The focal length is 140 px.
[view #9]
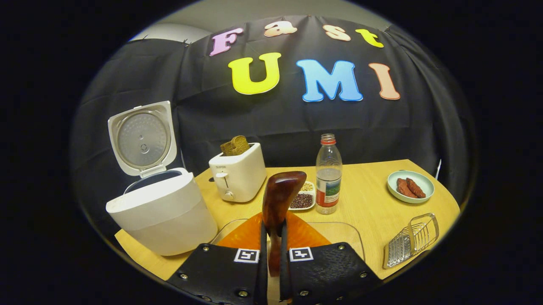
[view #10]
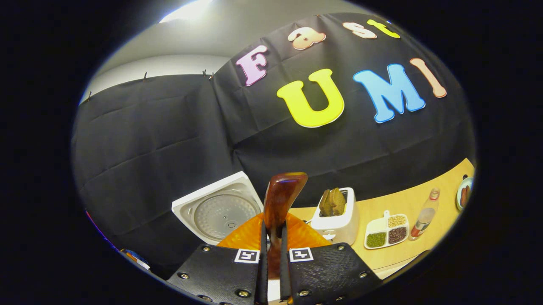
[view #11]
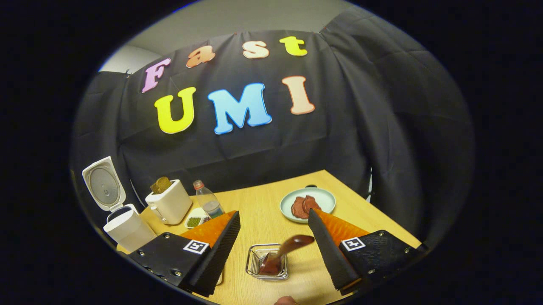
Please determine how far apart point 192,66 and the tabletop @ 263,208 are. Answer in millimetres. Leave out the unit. 1077
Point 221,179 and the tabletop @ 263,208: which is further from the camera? point 221,179
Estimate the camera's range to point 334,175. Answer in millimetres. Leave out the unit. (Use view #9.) 271
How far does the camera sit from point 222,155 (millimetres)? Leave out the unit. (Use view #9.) 435
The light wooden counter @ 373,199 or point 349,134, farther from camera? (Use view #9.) point 349,134
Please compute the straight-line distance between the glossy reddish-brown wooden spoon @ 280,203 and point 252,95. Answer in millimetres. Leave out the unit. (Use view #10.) 860
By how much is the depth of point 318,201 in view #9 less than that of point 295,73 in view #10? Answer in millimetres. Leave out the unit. 310
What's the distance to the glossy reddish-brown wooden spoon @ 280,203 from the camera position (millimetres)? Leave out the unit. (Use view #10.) 94
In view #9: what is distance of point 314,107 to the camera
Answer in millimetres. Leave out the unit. 636
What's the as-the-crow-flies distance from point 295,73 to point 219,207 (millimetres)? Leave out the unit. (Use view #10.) 780
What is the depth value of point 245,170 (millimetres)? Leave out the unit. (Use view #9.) 406
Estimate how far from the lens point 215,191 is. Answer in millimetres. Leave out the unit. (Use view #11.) 786
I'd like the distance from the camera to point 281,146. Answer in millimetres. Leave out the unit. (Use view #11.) 775
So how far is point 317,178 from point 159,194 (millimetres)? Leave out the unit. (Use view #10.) 1024
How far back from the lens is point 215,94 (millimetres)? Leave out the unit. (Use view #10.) 974
